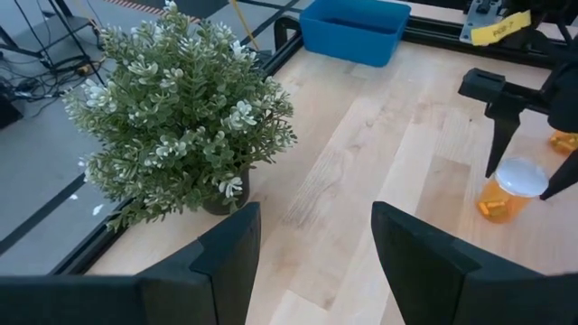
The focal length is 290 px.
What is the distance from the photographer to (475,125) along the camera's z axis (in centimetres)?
43.1

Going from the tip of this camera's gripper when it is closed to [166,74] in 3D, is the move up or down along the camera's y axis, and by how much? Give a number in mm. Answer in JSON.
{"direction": "up", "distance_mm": 81}

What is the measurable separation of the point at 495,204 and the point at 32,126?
7.902 ft

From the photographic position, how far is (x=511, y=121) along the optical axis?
0.885ft

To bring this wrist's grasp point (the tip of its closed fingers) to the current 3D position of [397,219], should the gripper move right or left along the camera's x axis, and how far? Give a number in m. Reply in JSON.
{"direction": "right", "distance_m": 0.022}

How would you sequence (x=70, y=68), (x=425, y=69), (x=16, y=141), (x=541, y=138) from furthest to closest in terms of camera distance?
(x=70, y=68) → (x=16, y=141) → (x=425, y=69) → (x=541, y=138)

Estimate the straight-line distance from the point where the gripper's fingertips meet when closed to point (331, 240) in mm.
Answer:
233

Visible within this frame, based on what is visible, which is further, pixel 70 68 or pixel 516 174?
pixel 70 68

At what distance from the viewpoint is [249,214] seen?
9.4 centimetres

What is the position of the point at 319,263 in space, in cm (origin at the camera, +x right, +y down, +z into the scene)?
(3.0, 10.6, 31.5)

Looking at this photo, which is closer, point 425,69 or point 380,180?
point 380,180

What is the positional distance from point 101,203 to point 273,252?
4.690ft

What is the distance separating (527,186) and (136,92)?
36.0 cm

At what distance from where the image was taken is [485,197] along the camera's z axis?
1.068 feet

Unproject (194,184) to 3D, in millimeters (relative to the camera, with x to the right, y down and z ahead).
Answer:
(-81, 16, 244)

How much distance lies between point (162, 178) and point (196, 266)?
7.26 inches

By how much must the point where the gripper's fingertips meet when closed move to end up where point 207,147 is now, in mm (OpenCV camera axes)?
(-70, -32, 100)

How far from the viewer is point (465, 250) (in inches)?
2.66

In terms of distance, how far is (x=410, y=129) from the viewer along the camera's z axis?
0.43m

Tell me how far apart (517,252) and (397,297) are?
31.0 cm

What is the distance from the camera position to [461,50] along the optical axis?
1.801ft

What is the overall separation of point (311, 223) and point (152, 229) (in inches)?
7.57

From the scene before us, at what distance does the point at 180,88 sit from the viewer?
208 millimetres

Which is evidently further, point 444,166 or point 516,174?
point 444,166

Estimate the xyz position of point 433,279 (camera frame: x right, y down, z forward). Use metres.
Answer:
(0.033, 0.027, 0.068)

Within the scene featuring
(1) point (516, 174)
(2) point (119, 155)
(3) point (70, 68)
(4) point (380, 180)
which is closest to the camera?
(2) point (119, 155)

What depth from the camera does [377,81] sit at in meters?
0.51
